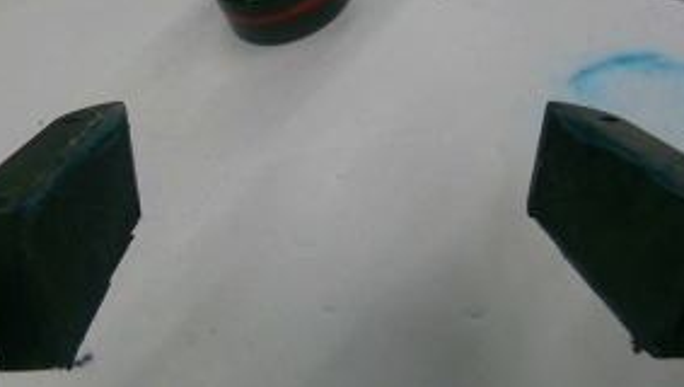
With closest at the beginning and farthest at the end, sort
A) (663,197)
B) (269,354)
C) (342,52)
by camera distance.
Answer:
(663,197), (269,354), (342,52)

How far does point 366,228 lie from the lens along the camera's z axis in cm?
14.7

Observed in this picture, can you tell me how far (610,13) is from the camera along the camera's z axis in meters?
0.164

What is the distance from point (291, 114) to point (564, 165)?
9.9 centimetres

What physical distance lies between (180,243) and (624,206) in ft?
0.396

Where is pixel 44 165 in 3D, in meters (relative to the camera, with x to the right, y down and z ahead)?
(-0.044, -0.004, 0.075)

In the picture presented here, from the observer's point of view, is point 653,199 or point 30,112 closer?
point 653,199

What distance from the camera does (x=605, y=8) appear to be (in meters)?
0.166

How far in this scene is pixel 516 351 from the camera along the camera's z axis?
122 mm

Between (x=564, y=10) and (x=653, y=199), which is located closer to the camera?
(x=653, y=199)

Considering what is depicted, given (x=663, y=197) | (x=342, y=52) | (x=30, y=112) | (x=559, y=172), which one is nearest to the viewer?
(x=663, y=197)

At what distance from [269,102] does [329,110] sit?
2.3 centimetres

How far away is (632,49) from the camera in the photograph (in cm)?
15.5

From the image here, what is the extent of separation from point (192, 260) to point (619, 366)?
0.365 ft

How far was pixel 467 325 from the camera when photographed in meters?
0.127

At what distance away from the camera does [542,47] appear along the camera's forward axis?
16.4 centimetres

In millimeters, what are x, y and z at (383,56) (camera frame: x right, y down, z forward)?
(14, -47, 179)

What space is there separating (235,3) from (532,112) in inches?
4.21

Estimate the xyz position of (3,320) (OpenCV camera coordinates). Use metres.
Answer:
(-0.046, 0.017, 0.069)

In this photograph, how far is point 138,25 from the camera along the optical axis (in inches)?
8.95

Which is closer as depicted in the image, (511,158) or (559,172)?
(559,172)

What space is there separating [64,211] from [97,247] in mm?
13

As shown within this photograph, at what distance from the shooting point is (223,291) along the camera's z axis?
0.147 metres
